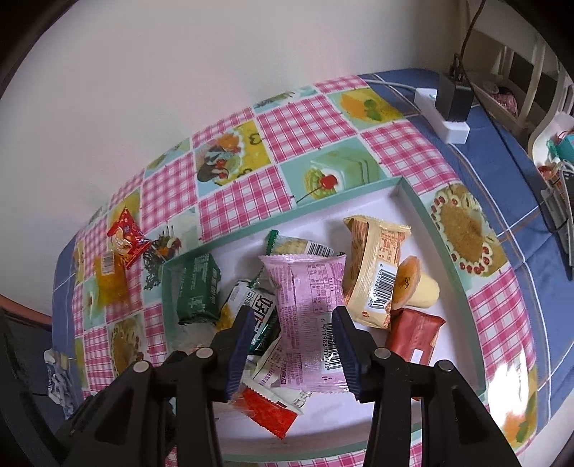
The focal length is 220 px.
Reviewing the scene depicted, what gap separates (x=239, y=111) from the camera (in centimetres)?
34.1

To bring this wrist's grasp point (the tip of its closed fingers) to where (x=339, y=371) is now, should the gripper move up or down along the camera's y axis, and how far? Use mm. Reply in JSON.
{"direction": "down", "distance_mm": 42}

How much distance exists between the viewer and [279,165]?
0.911 feet

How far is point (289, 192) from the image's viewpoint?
10.20 inches

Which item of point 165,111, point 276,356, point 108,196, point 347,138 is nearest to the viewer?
point 276,356

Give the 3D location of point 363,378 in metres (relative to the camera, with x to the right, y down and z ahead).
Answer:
(0.028, 0.048, 0.071)

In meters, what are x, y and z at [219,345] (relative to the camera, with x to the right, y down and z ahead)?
(-0.030, 0.039, 0.085)

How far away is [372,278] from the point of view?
160 mm

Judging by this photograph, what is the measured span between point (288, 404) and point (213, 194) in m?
0.271

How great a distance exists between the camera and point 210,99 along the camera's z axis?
30.6cm

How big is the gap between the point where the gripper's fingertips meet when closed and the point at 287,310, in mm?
13

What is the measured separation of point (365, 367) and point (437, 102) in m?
0.349

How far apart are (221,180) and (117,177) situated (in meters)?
0.300

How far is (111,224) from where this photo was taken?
0.344 m

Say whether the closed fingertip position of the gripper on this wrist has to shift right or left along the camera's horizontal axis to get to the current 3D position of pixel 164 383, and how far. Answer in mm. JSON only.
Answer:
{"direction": "left", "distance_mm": 48}

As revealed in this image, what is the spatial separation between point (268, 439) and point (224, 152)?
1.268 ft

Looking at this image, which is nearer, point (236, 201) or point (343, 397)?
point (343, 397)

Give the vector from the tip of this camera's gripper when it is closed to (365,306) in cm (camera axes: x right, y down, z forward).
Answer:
(5.6, 0.5, 3.0)

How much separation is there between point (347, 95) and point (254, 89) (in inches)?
6.47

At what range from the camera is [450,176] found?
209 mm

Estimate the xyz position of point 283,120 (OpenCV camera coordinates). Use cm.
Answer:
(-1.2, -21.0, 30.6)

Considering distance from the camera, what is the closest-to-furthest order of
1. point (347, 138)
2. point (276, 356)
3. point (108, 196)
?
point (276, 356)
point (347, 138)
point (108, 196)

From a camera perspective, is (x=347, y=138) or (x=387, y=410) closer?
(x=387, y=410)

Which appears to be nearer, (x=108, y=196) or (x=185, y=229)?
(x=185, y=229)

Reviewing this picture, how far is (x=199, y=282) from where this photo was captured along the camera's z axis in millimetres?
207

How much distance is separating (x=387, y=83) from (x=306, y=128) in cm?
21.3

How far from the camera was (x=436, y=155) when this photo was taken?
225 mm
